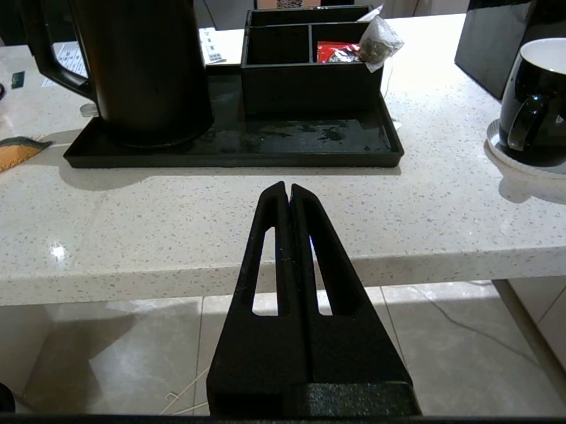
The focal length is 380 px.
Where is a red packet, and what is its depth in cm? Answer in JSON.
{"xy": [340, 52], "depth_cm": 54.8}
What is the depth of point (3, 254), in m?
0.388
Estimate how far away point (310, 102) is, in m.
0.530
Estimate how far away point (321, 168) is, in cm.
45.0
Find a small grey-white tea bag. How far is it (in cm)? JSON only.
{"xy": [378, 40], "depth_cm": 46.6}
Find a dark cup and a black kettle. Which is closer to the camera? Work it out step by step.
Dark cup: pixel (555, 100), depth ≈ 36.2 cm
Black kettle: pixel (142, 65), depth ≈ 43.8 cm
Comparison: 36.2 < 43.8
Answer: dark cup
